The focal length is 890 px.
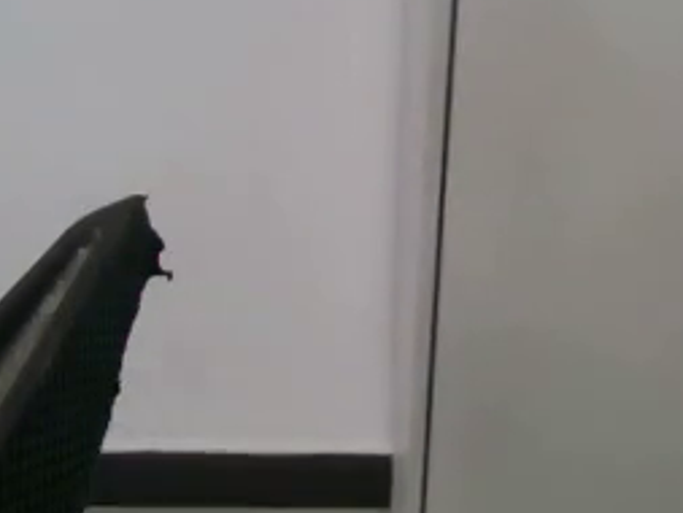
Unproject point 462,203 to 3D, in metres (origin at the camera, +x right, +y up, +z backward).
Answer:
(0.062, 0.027, -0.446)

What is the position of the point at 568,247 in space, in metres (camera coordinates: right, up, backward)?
(0.121, 0.005, -0.460)

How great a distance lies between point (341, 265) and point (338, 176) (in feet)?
0.270

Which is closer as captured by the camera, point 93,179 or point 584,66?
point 584,66

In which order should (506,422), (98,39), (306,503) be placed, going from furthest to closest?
(306,503) → (98,39) → (506,422)

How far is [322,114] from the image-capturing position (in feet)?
2.294

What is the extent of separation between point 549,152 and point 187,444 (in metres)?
0.541

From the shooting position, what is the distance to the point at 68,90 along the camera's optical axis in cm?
69.6

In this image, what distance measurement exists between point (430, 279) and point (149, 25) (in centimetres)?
33.6

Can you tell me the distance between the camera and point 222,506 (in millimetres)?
871

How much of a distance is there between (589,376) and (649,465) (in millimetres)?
89

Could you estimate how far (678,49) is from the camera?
40.7 centimetres

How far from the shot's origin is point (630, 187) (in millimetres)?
443

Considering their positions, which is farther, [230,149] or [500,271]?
[230,149]

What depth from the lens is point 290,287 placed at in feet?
2.531

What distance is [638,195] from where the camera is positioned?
1.462 feet

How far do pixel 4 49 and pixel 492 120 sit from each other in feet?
1.394

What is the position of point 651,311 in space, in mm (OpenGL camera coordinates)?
(175, -31, -482)

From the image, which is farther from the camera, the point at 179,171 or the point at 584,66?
the point at 179,171

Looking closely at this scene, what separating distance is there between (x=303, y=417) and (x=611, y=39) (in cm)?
52.9

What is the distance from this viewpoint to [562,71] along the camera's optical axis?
413mm

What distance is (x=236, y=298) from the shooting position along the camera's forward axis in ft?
2.553

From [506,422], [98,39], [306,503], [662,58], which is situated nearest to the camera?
[662,58]
